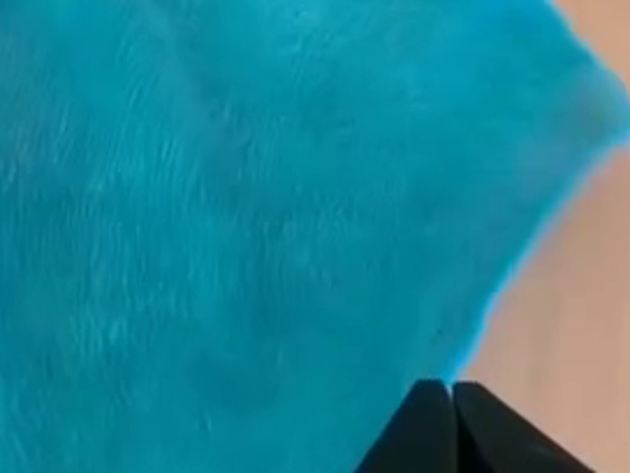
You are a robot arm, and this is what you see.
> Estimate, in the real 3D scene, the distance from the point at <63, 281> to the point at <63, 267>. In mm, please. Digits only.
4
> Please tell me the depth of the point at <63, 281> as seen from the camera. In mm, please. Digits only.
210
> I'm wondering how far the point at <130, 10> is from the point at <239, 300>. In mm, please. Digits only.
91
